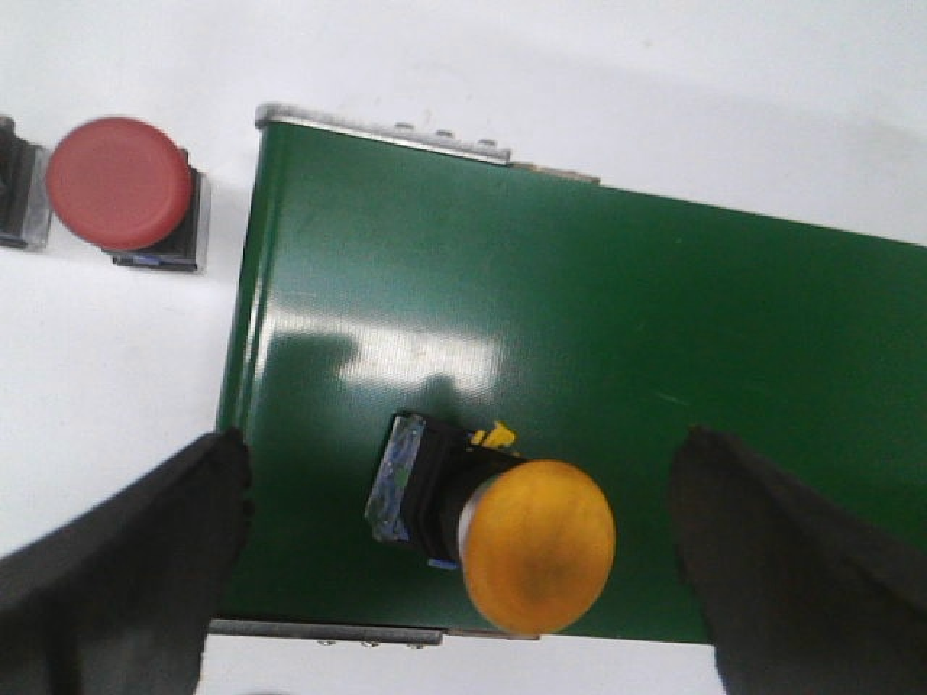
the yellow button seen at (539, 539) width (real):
0.033 m
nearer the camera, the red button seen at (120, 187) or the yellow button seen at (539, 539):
the yellow button
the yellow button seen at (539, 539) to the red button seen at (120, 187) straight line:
0.154 m
